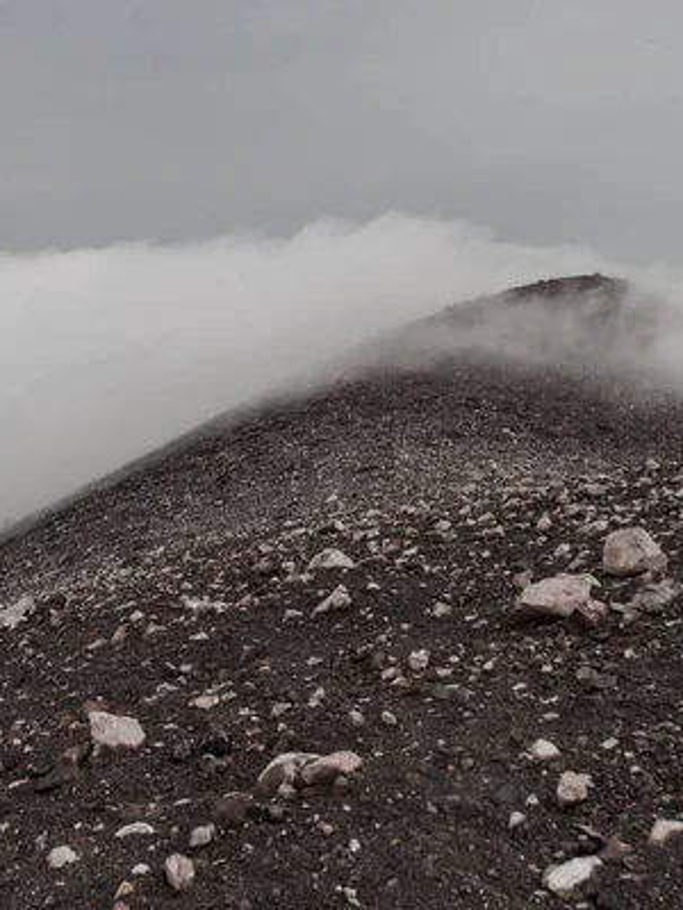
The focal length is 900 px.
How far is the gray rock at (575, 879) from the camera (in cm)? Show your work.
Endpoints: (550, 892), (595, 856)
Real size ≈ 26.4 cm
Size in the image = √((595 − 550)² + (892 − 856)²) = 58 px
Depth = focal length × real size ÷ size in the image = 900 × 26.4 ÷ 58 = 409.7 cm
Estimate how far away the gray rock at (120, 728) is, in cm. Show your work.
Endpoints: (88, 726), (146, 737)
Real size ≈ 40.8 cm
Size in the image = √((146 − 88)² + (737 − 726)²) = 59 px
Depth = focal length × real size ÷ size in the image = 900 × 40.8 ÷ 59 = 622.4 cm
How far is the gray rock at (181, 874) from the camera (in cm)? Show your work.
Endpoints: (179, 853), (179, 891)
Real size ≈ 19.5 cm
Size in the image = 891 − 853 = 38 px
Depth = focal length × real size ÷ size in the image = 900 × 19.5 ÷ 38 = 461.8 cm
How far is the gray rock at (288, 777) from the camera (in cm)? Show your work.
Endpoints: (256, 791), (320, 755)
Real size ≈ 43.2 cm
Size in the image = √((320 − 256)² + (791 − 755)²) = 73 px
Depth = focal length × real size ÷ size in the image = 900 × 43.2 ÷ 73 = 532.6 cm
